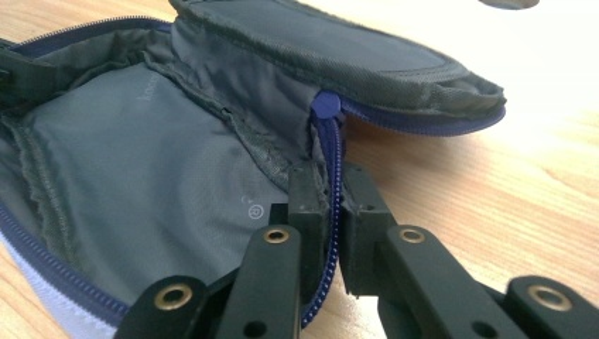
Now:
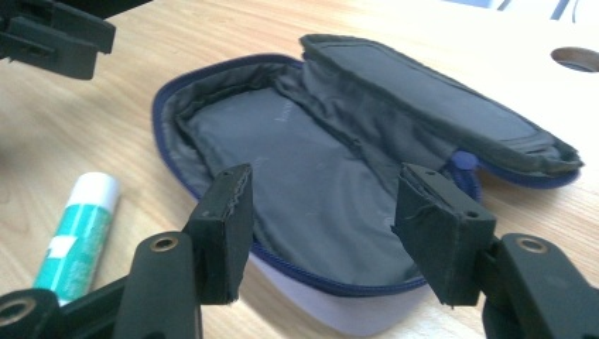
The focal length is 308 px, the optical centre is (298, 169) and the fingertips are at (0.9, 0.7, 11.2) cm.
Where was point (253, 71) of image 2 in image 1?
[110, 43]
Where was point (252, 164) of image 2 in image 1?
[89, 159]
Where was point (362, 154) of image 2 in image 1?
[232, 125]
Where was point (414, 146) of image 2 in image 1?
[278, 100]
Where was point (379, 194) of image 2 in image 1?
[249, 175]
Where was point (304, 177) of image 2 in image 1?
[154, 166]
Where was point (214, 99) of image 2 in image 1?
[67, 88]
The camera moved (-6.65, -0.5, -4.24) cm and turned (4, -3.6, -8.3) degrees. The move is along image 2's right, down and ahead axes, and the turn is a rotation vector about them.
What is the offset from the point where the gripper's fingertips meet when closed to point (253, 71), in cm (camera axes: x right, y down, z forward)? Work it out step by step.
Match in image 1: (110, 43)
Lens distortion: small
Without the rotation = (110, 43) rotated by (-4, 3.6, 8.3) degrees = (157, 48)
Disparity in x = 157 - 253 = -96 px
Pixels from centre = 157 - 298 = -141 px
Depth = (focal length * move right - pixels from centre * move ahead) / disparity = (308 * (-6.65) - (-141) * (-4.24)) / (-96) = (-2048.2 - 597.84) / (-96) = -2646.04 / (-96) = 27.6 cm
Right of the camera = (x - centre x) * depth / focal length = (253 - 298) * 27.6 / 308 = -4.0 cm
Down from the camera = (y - centre y) * depth / focal length = (71 - 169) * 27.6 / 308 = -8.8 cm
Offset = (right, down, depth) - fingertips = (-4.0, -8.8, 27.6) - (0.9, 0.7, 11.2) = (-4.9, -9.5, 16.4) cm
Between the fingers? no
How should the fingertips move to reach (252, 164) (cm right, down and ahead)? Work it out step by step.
Match in image 1: (89, 159)
Lens distortion: small
Without the rotation = (89, 159) rotated by (-4, 3.6, 8.3) degrees = (119, 153)
Disparity in x = 119 - 252 = -133 px
Pixels from centre = 119 - 298 = -179 px
Depth = (focal length * move right - pixels from centre * move ahead) / disparity = (308 * (-6.65) - (-179) * (-4.24)) / (-133) = (-2048.2 - 758.96) / (-133) = -2807.16 / (-133) = 21.1 cm
Right of the camera = (x - centre x) * depth / focal length = (252 - 298) * 21.1 / 308 = -3.2 cm
Down from the camera = (y - centre y) * depth / focal length = (164 - 169) * 21.1 / 308 = -0.3 cm
Offset = (right, down, depth) - fingertips = (-3.2, -0.3, 21.1) - (0.9, 0.7, 11.2) = (-4.1, -1.0, 9.9) cm
Between the fingers? no
